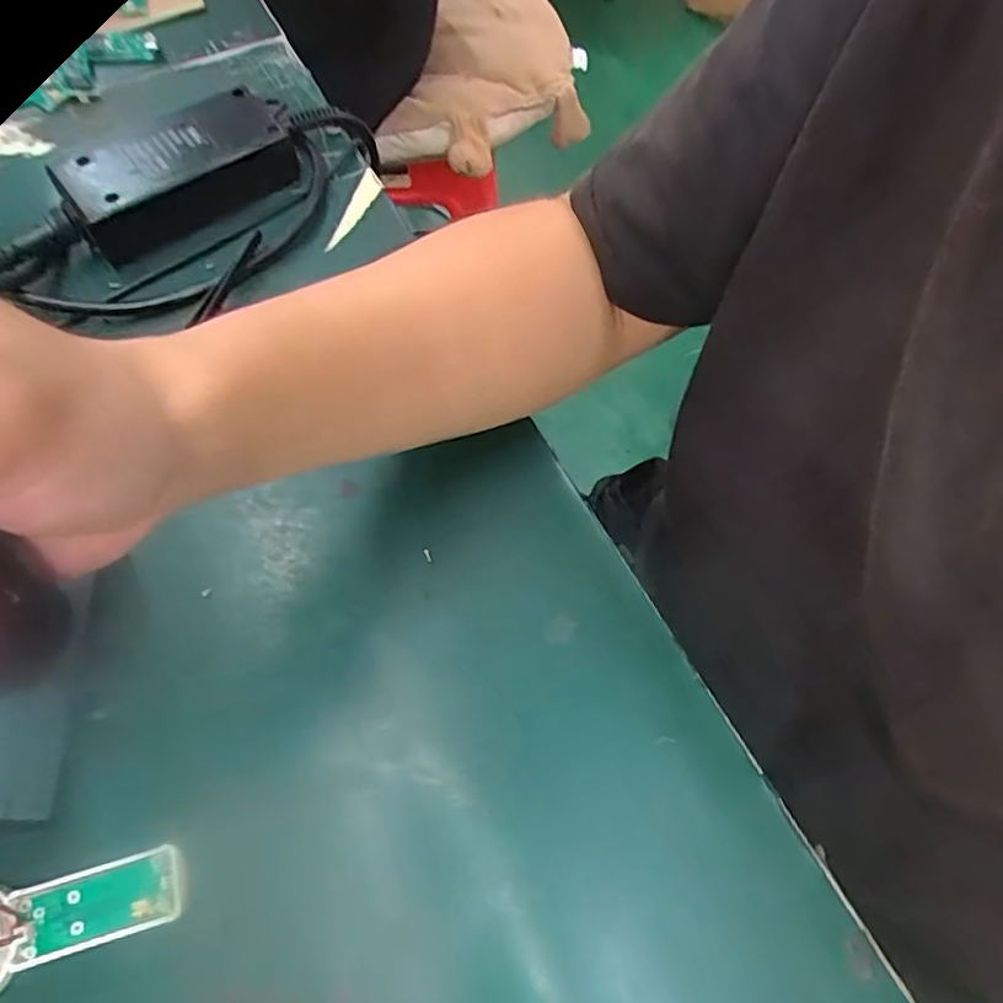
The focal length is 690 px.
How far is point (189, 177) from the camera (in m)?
0.351
